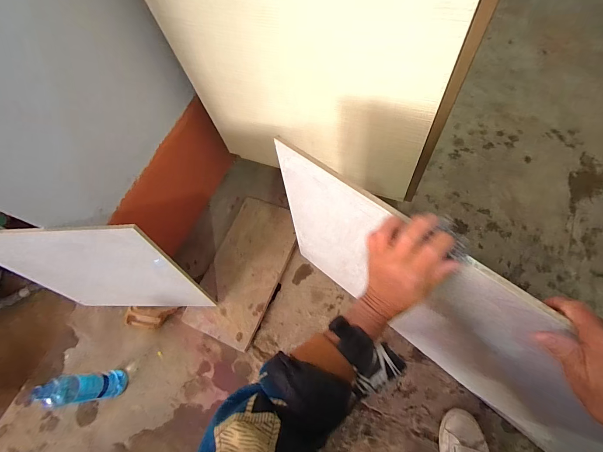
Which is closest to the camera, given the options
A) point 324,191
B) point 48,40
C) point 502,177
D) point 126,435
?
point 324,191

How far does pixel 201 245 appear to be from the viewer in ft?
2.95

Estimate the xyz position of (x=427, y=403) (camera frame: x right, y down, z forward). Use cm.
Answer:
(28.9, 40.8, 67.1)

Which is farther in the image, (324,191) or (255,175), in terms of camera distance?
(255,175)

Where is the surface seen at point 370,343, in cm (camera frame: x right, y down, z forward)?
(8.3, 14.2, 35.4)

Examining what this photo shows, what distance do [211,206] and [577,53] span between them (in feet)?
4.26

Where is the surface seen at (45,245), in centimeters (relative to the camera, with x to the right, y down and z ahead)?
(-63.0, 4.9, 71.9)

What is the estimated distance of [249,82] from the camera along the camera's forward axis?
1.931 ft

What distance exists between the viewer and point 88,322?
0.86 meters

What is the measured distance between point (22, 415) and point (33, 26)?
3.138ft

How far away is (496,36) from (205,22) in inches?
42.55

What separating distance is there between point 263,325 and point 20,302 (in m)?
0.99

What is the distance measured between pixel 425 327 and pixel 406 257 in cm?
30.8

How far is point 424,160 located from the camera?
1.898 ft

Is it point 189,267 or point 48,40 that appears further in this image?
point 189,267

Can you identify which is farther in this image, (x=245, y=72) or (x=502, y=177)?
(x=502, y=177)

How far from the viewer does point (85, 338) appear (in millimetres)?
853

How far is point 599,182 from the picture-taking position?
794 millimetres

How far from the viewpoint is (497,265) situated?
0.74 meters

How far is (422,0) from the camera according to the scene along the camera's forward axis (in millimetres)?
366

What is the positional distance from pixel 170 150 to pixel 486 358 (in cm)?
79.3

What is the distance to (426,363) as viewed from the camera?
27.13 inches

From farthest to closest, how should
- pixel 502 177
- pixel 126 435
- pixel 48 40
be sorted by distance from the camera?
pixel 502 177, pixel 126 435, pixel 48 40
